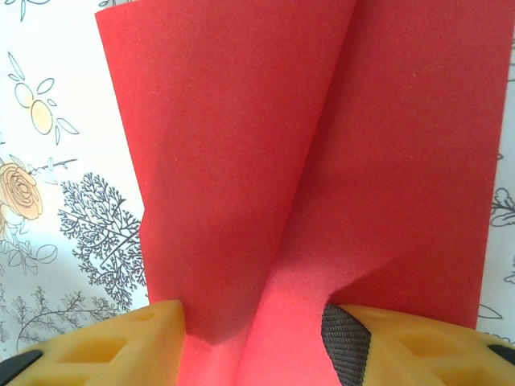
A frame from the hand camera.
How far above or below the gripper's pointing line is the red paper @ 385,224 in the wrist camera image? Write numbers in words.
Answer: Three centimetres up.
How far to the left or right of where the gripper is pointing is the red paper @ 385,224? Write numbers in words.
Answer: Three centimetres to the right.
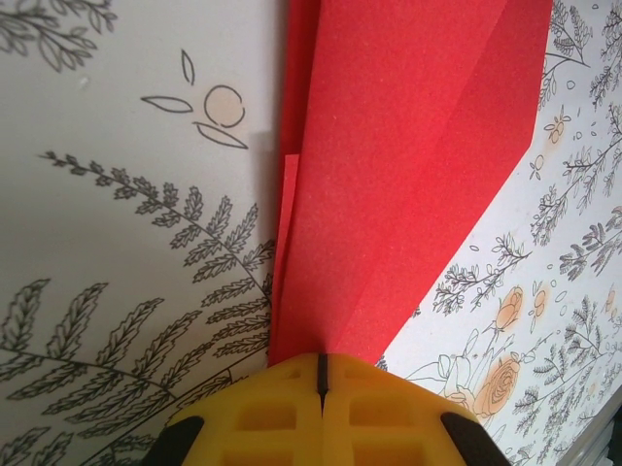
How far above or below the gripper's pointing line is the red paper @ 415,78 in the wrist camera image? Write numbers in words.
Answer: Seven centimetres up.
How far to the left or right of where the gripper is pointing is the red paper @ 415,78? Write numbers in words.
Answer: Two centimetres to the right.
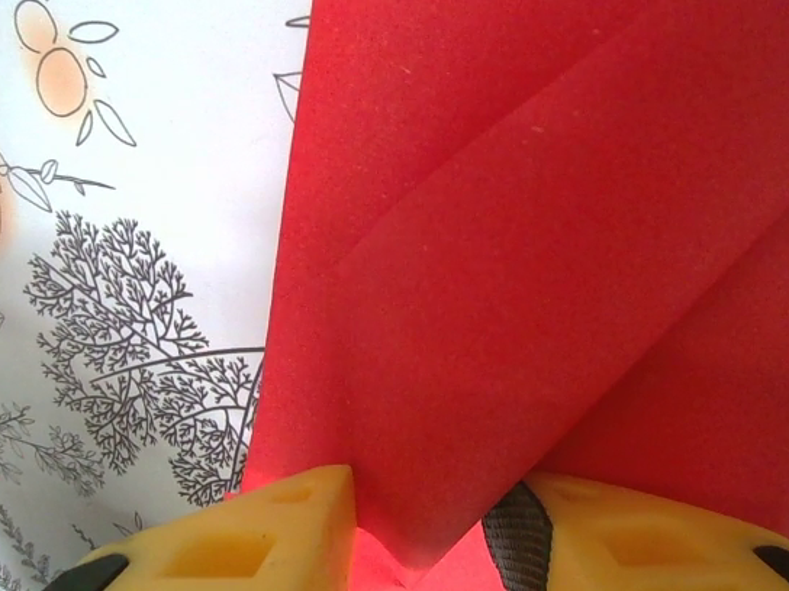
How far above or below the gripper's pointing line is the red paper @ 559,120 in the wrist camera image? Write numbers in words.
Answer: Six centimetres up.
